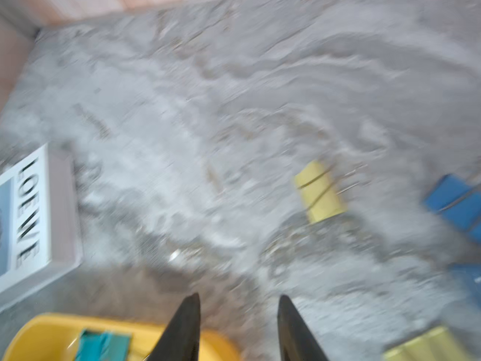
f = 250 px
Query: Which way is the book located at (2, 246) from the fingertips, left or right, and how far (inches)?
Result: 12.5 to the left
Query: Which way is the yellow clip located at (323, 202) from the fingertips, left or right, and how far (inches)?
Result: 3.4 to the right
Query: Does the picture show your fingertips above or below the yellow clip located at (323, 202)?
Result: below
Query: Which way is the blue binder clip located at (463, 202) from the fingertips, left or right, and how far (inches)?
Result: 7.8 to the right
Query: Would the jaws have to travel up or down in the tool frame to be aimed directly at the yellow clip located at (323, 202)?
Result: down
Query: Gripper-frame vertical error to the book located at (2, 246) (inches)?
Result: 5.9 down
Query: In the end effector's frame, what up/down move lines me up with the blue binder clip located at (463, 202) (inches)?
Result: 1.5 down
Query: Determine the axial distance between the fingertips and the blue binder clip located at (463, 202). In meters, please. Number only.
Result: 0.123
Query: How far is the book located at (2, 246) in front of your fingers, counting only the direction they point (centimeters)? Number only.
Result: 18.8
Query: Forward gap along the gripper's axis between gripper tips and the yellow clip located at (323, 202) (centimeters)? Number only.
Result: 15.4
